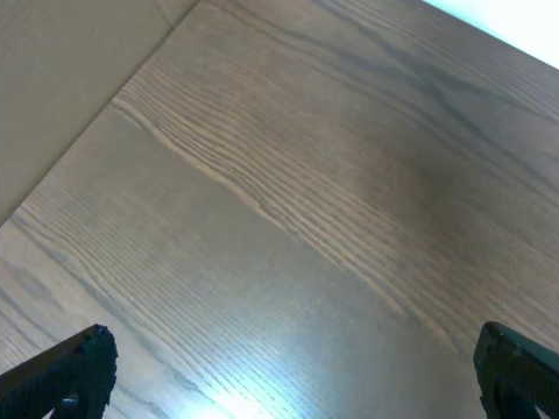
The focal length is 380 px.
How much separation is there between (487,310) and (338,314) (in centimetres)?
15.7

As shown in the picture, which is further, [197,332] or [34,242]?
[34,242]

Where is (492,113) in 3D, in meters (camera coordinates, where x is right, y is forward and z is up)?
(0.254, 0.444, 0.115)

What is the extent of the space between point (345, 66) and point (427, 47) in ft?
0.35

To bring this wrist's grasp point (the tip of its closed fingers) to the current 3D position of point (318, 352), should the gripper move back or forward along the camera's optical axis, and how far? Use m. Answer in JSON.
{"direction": "forward", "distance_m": 0.305}

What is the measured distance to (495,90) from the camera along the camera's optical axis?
450 millimetres

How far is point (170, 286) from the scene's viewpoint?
0.43m

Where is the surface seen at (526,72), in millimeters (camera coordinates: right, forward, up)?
(302, 452, 167)

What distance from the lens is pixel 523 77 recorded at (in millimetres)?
450

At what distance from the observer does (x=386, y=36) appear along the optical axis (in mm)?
485

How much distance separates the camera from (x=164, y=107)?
49.3cm

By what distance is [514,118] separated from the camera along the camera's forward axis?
17.31 inches

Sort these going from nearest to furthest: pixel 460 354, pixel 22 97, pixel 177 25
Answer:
pixel 460 354 < pixel 22 97 < pixel 177 25

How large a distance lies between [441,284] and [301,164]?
0.21m

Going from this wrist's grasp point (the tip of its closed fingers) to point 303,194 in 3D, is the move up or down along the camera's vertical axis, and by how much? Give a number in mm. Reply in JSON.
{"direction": "up", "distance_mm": 51}

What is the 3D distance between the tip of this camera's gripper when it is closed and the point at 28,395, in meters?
0.05

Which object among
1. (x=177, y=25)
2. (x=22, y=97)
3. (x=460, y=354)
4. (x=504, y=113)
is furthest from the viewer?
(x=177, y=25)

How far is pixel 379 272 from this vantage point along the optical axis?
41.3cm

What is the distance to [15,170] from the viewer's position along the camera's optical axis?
0.45m

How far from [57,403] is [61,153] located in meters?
0.49

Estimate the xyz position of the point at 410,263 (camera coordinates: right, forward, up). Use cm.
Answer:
(14.4, 41.2, -5.9)

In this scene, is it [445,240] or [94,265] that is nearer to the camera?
[445,240]

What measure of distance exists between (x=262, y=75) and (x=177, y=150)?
0.15 m

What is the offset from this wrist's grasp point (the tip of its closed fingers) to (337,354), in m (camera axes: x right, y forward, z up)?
(0.060, 0.302, -0.119)

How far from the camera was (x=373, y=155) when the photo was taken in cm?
44.7

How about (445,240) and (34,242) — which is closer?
(445,240)

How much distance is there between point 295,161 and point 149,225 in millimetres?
191
